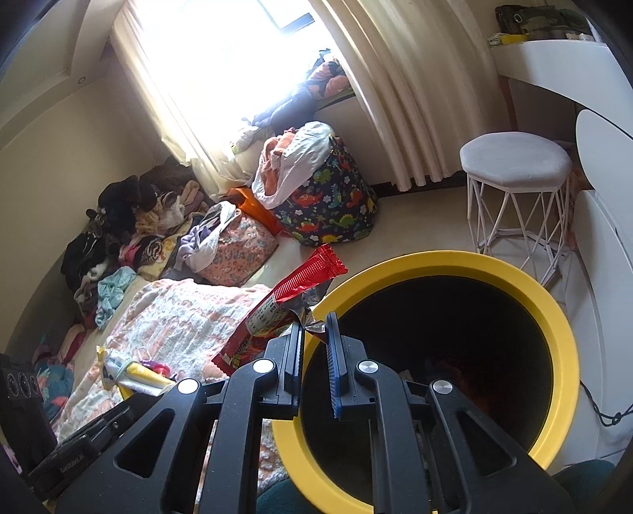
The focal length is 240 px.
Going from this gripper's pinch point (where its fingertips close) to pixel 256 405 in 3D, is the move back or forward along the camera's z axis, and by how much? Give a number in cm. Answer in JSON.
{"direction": "back", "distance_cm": 6.5}

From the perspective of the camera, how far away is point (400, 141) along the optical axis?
99.2 centimetres

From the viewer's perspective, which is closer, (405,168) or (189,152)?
(405,168)

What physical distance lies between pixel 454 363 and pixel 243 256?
132.6cm

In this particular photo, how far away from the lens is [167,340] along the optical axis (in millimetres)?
399

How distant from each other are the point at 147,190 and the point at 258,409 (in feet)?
6.109

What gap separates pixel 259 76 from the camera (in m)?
1.294

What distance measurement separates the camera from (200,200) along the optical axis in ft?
5.668

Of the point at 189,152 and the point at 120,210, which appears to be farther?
the point at 189,152

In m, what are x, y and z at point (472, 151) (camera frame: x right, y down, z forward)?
(0.446, -0.307, 0.532)

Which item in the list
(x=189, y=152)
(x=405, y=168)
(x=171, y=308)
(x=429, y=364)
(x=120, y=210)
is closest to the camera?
(x=429, y=364)

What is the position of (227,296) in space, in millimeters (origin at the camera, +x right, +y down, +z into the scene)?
(-170, 72, 444)

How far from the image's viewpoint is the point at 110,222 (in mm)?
1275

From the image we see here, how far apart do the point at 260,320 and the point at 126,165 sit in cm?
282.7

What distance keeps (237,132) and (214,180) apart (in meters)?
0.418

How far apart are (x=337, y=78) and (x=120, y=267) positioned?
5.699ft

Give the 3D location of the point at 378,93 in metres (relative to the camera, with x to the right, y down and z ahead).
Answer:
(0.280, -0.731, 0.863)

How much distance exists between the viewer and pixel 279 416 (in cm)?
6.7

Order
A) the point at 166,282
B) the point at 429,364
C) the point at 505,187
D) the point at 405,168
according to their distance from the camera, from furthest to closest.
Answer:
the point at 405,168 > the point at 166,282 > the point at 505,187 > the point at 429,364

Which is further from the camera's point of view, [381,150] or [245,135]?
[245,135]

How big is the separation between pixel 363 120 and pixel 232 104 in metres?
1.077

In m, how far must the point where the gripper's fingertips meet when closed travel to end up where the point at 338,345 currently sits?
0.039

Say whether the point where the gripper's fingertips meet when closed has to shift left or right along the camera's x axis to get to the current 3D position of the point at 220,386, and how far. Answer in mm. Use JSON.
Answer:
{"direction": "left", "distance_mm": 35}

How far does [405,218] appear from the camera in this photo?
118.1cm

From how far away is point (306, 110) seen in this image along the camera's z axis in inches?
45.20

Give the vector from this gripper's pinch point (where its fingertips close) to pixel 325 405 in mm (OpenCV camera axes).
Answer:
(9, 114, 87)

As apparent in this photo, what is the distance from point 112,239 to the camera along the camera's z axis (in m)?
1.278
